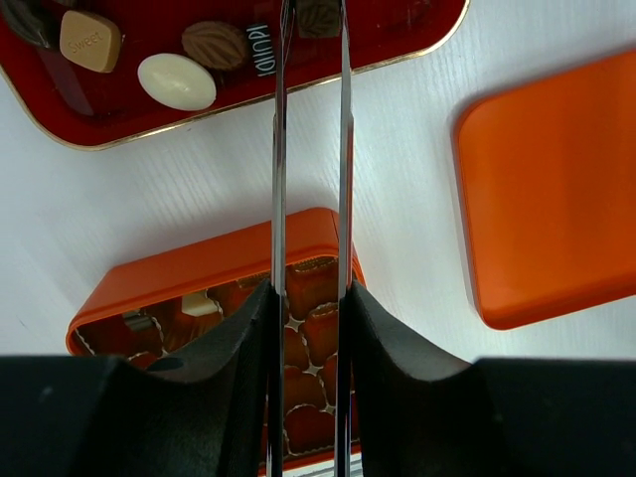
(1) Suppose the brown leaf and the tan square swapped positions. From the camera's view, which side of the brown leaf would the tan square sit on, right or left?
1. right
2. left
Solution: 1. right
(2) Cropping away the half of the image with the tan square, which half would be kept, left or right?
1. left
2. right
Solution: 2. right
(3) Suppose the right side of the image were blacked out. Would the brown leaf be hidden?
1. yes
2. no
Solution: 2. no
(4) If you ran np.flipud on the photo, which side would the orange grid box at x=199, y=263 appear on, left or right?
1. left
2. right
Solution: 1. left
(5) Suppose a robot drags the orange grid box at x=199, y=263 a little to the left. Relative to the image, is that toward the centre or away from the centre?
1. away from the centre
2. toward the centre
Solution: 1. away from the centre
